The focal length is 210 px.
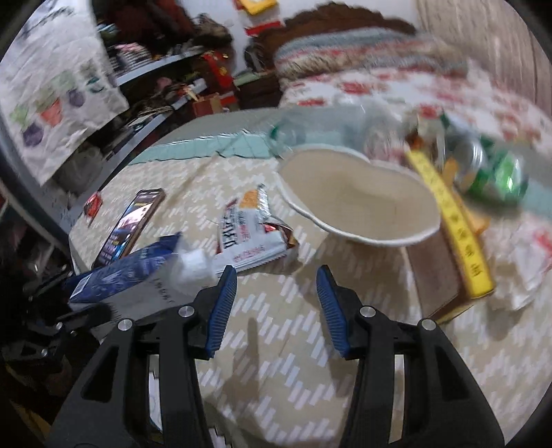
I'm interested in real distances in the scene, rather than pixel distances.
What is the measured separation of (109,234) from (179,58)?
5.566 feet

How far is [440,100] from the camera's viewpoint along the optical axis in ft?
1.69

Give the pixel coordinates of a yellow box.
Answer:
(462, 237)

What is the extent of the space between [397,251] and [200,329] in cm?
15.6

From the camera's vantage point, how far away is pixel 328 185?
0.376ft

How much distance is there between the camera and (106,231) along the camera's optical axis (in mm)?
304

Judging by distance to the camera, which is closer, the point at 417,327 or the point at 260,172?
the point at 417,327

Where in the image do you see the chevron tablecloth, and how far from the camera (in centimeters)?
(276,344), 13.3 centimeters

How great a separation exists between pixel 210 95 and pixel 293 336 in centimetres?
178.5

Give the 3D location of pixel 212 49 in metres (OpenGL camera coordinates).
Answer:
(-0.603, 1.654, -1.461)

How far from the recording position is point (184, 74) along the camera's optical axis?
4.677 ft

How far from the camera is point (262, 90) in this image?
1568 millimetres

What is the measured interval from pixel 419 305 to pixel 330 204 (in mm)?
104

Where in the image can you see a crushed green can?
(493, 172)

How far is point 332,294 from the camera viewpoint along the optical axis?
0.301ft

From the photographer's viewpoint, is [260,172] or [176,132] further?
[176,132]

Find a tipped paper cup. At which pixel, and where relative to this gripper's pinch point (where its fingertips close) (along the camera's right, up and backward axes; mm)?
[358,199], offset (42, 49, 24)

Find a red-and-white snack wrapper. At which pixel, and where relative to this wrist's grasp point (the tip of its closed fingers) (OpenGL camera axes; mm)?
(248, 234), offset (-23, 27, -45)

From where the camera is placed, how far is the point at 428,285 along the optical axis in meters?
0.11

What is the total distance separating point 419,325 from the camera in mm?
63

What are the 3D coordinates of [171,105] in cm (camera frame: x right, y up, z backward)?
(-70.3, 79.5, -116.4)
